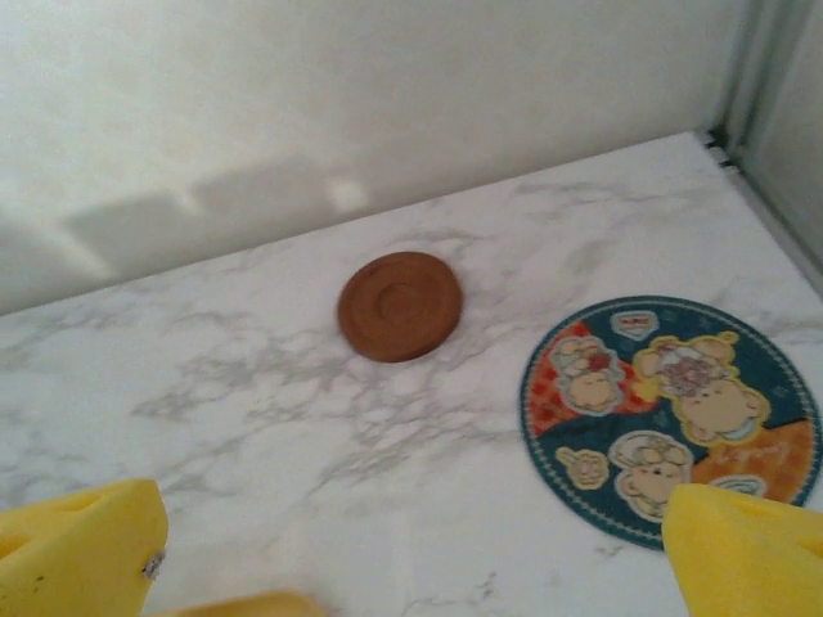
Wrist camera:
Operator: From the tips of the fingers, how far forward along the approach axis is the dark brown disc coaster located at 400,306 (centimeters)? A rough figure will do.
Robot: 33
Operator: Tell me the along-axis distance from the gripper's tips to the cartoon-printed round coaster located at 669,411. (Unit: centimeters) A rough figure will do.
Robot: 21
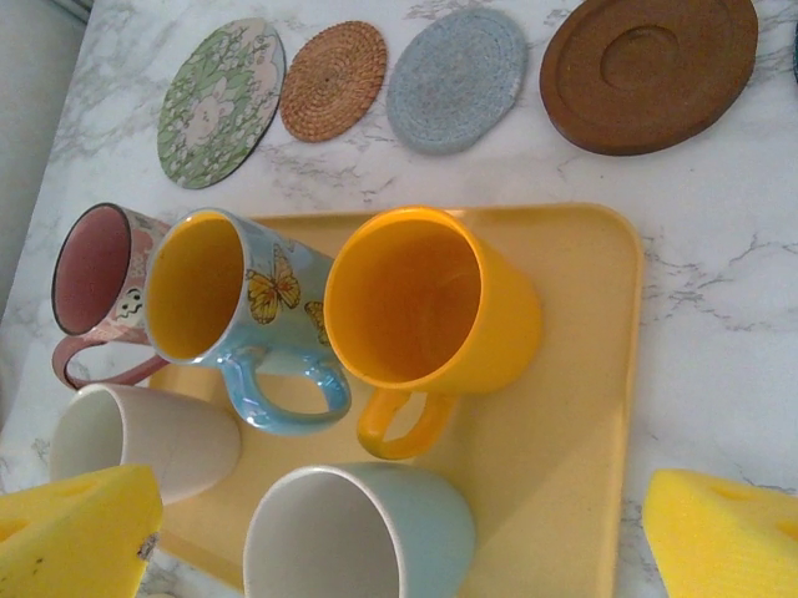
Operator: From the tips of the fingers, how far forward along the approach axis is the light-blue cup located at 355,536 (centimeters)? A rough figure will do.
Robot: 12
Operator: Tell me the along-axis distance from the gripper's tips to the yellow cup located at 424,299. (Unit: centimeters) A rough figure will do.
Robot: 20
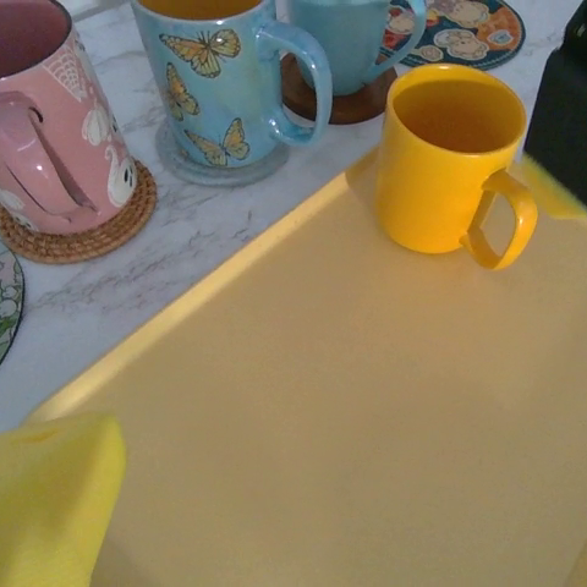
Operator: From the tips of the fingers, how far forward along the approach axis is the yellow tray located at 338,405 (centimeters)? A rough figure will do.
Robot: 14
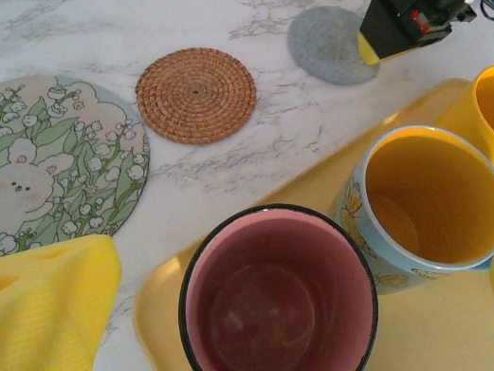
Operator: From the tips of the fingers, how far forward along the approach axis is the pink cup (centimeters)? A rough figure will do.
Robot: 11
